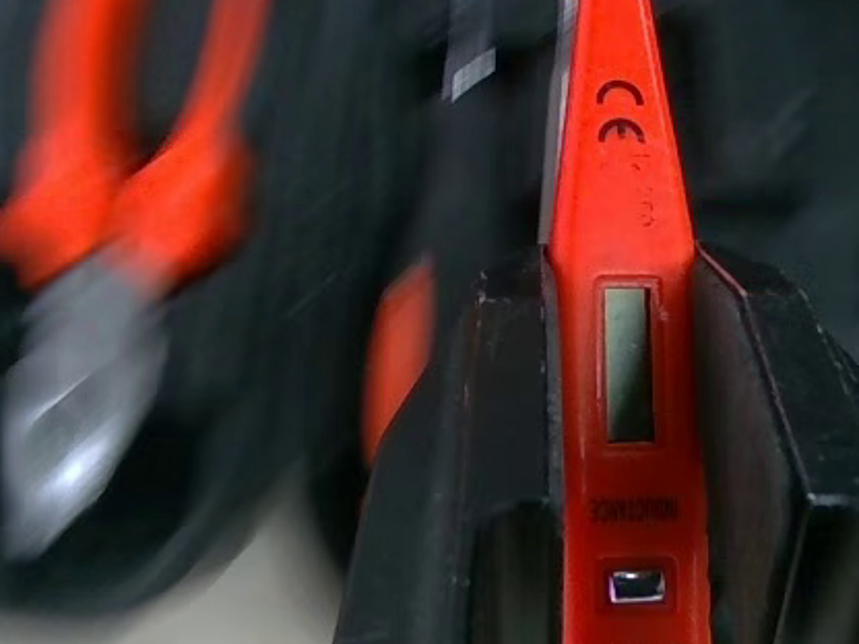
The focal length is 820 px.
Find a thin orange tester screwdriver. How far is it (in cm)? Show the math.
Position in the image: (620, 240)
Endpoints: (549, 241), (692, 237)
Span in pixels = sqrt((692 - 549)**2 + (241 - 237)**2) = 143 px
Physical span ~ 1.5 cm
Depth = focal length * physical span / span in pixels = 820 * 1.5 / 143 = 8.6 cm
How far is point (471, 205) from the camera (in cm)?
15.1
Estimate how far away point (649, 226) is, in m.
0.089
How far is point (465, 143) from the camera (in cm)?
15.5
